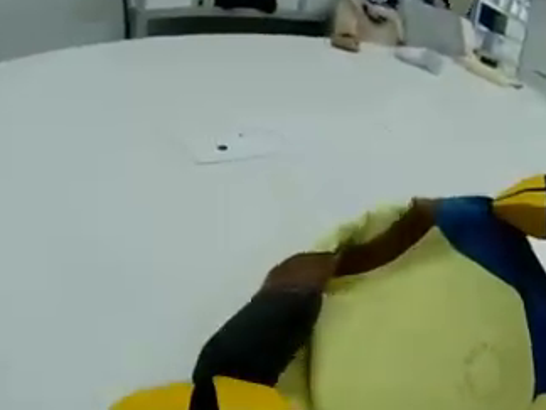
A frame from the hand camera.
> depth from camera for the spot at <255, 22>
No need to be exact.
227 cm
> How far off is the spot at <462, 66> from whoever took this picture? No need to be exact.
116 cm
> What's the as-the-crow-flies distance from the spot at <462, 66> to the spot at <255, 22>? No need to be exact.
156 cm
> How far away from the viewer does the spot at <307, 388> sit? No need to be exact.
15 cm
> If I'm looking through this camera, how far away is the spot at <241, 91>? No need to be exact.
48 cm
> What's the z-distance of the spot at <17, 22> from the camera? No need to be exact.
163 cm
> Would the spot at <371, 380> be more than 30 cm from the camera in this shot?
no
